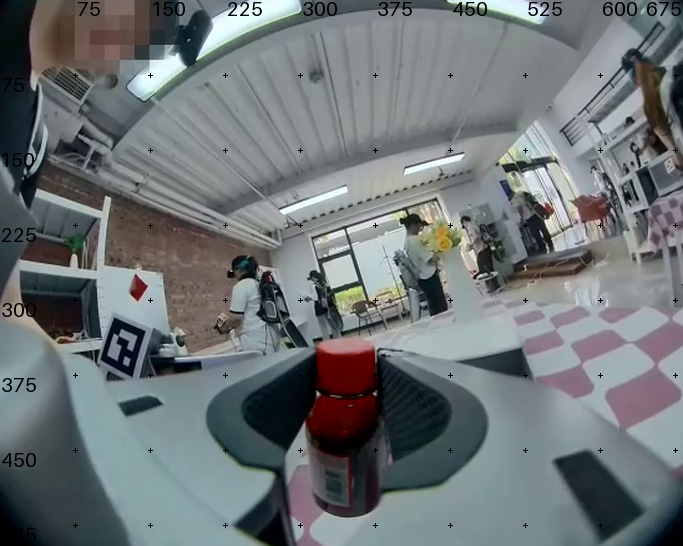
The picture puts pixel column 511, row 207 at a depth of 13 ft.
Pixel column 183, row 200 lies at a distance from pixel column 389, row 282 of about 14 ft.
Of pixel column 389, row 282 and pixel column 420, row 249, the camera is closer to pixel column 420, row 249.
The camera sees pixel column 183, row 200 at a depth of 6 ft.
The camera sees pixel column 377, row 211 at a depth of 15 ft.
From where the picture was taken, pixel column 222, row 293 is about 10 ft away.
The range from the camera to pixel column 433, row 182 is 14 ft.
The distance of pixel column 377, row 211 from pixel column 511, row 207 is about 12 ft.
